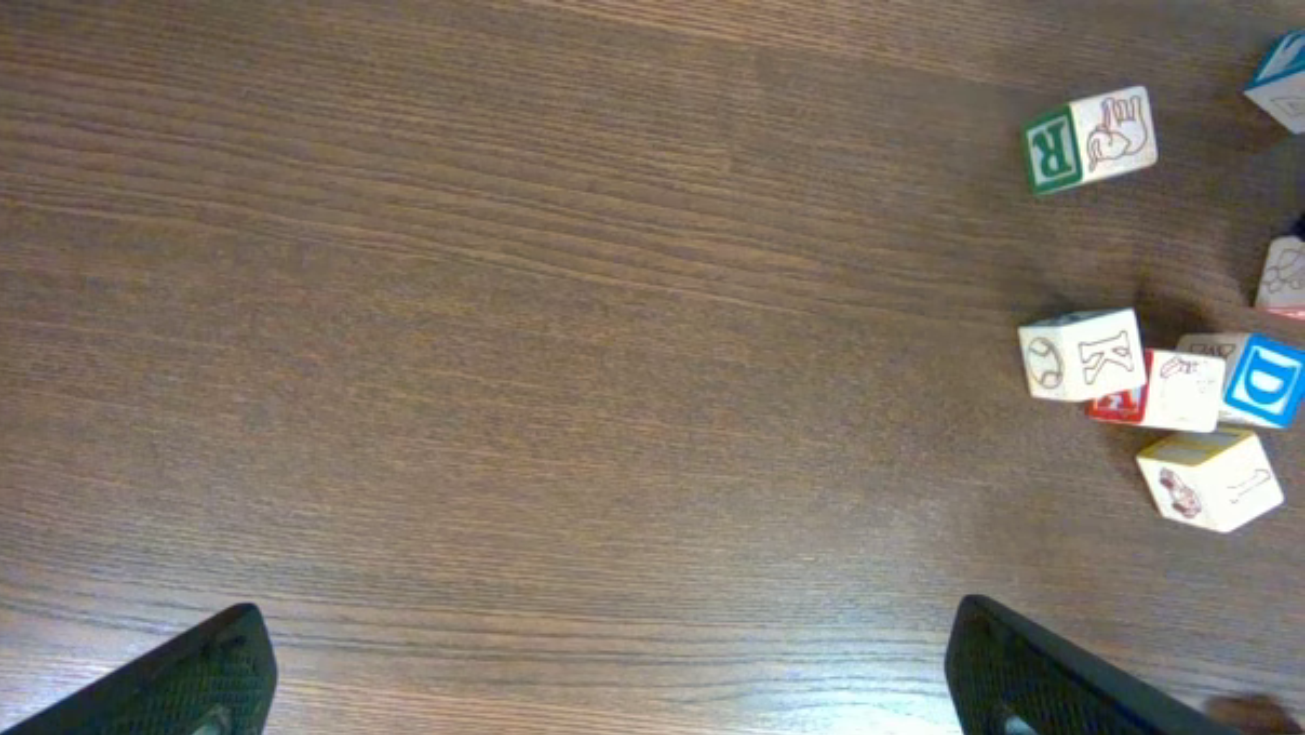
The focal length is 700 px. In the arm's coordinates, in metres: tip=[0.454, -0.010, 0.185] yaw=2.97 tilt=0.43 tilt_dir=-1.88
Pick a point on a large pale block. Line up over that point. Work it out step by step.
Large pale block: pixel (1206, 468)
Where the gripper would land: (582, 459)
Offset right in the picture ≈ 0.245 m
Offset up in the picture ≈ 0.001 m
Picture right, in the arm's axes = (cos(yaw), sin(yaw)) = (cos(2.97), sin(2.97)) = (-0.985, 0.171)
Picture up, in the arm's axes = (-sin(yaw), cos(yaw)) = (-0.171, -0.985)
Move = offset right × picture right + offset up × picture up = 0.245 × (-0.985, 0.171) + 0.001 × (-0.171, -0.985) = (-0.241, 0.041) m
New position = tip + move = (0.454, -0.010) + (-0.241, 0.041) = (0.213, 0.031) m
Distance to move = √((-0.241)² + 0.041²) = 0.244 m
Lined up already (within 0.02 m)? 0.244 ≥ 0.02, so no
